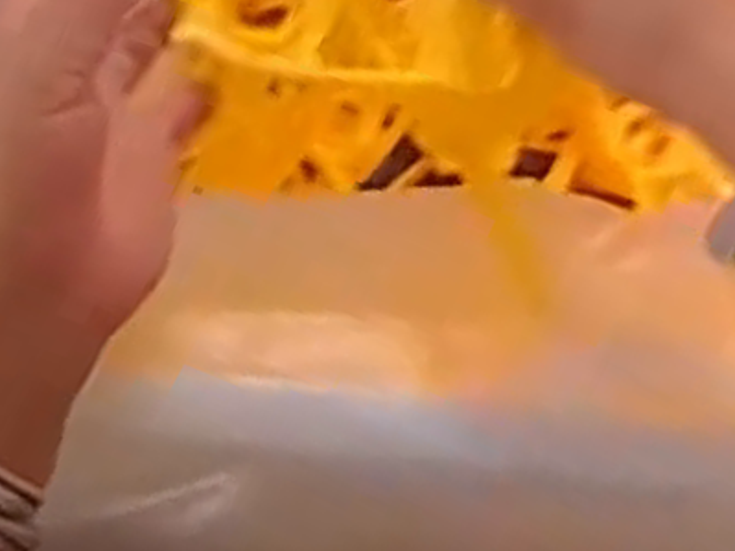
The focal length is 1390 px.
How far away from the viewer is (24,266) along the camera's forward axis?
1.133 ft

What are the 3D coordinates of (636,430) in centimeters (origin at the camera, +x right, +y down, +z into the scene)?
(8.7, 5.0, 45.9)

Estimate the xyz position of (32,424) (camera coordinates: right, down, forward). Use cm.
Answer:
(-8.8, 3.9, 36.6)

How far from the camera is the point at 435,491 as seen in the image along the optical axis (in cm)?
57.1

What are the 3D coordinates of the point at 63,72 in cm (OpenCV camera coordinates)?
(-7.5, -5.0, 33.9)

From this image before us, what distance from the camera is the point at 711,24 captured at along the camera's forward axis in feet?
1.259

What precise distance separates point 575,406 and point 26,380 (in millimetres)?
185

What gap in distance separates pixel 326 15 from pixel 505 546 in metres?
0.232

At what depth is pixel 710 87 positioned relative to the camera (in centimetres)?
38.5

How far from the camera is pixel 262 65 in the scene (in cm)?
44.7

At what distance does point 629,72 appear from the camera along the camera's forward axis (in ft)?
1.289

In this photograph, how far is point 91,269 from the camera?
0.357m

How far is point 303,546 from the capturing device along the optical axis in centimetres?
56.7

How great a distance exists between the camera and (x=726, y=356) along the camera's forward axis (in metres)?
0.525

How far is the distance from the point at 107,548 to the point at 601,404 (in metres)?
0.207
